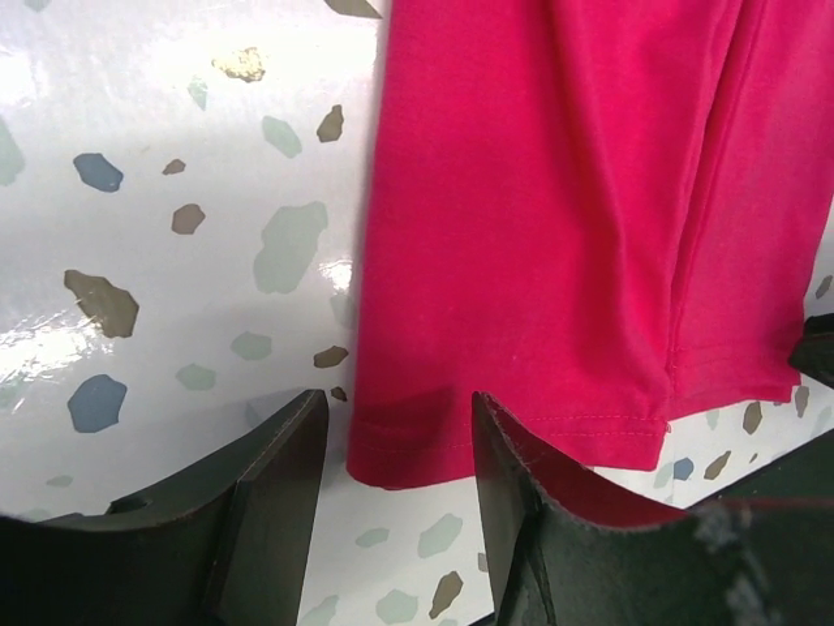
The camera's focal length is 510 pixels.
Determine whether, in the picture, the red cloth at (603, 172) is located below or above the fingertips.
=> In the picture, the red cloth at (603, 172) is above the fingertips.
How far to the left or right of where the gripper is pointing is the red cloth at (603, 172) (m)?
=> It comes to 0.065 metres right.
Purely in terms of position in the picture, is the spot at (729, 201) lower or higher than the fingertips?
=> In the picture, the spot at (729, 201) appears higher than the fingertips.
